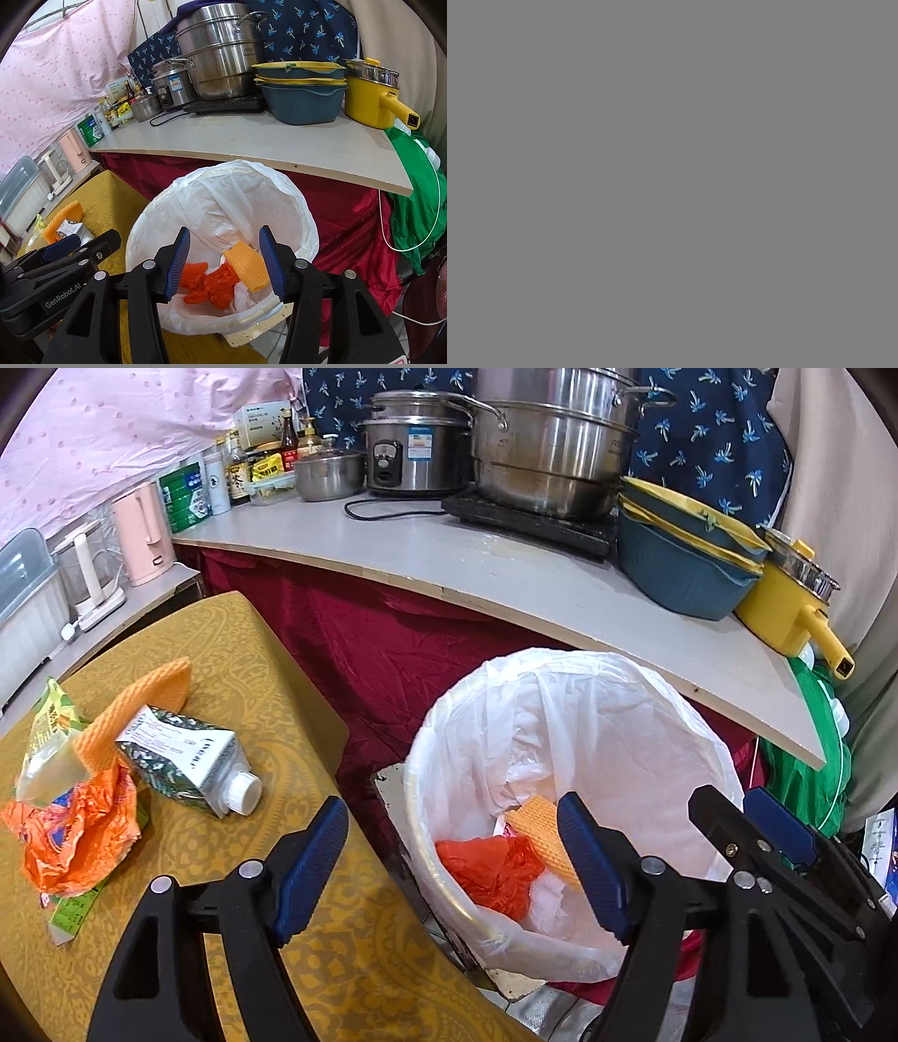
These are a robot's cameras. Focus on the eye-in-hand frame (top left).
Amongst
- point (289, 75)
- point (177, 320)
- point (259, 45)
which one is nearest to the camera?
point (177, 320)

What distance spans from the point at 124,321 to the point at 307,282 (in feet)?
0.717

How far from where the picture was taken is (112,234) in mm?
122

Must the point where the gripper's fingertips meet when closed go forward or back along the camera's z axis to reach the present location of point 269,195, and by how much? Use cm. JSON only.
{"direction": "forward", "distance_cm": 13.8}

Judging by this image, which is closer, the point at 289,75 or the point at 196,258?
the point at 289,75

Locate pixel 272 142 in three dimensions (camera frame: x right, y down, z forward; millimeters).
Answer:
(91, -84, 310)

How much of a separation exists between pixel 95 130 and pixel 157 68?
1.892 ft

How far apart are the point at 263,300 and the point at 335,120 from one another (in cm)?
42.9

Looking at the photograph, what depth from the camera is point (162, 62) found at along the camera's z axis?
23.22 inches

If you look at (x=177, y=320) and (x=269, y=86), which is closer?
(x=177, y=320)

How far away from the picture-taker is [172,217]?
0.301 metres

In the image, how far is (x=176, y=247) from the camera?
0.317ft

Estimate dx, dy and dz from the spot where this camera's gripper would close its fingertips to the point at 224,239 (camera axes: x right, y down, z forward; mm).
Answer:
(-2, 79, 255)

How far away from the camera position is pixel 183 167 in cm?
57.5

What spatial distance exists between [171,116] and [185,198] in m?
0.508

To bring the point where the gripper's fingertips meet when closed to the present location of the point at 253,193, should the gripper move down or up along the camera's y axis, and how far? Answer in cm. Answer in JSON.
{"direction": "up", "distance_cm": 2.7}

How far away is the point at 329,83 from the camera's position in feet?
0.826

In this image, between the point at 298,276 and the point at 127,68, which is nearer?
the point at 298,276

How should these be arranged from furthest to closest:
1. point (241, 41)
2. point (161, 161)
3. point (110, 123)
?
point (110, 123) → point (161, 161) → point (241, 41)

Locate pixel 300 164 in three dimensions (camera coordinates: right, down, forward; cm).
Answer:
(11.5, -3.7, 24.6)

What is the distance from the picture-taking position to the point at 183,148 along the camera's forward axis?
14.95 inches

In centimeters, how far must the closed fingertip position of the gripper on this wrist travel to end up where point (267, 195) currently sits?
15.9

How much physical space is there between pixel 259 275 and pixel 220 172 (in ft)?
0.673

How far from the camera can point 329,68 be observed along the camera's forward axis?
237mm

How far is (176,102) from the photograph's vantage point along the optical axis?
0.689 m

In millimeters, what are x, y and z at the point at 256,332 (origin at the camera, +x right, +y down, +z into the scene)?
(70, 318, 279)

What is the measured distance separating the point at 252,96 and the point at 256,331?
606 millimetres
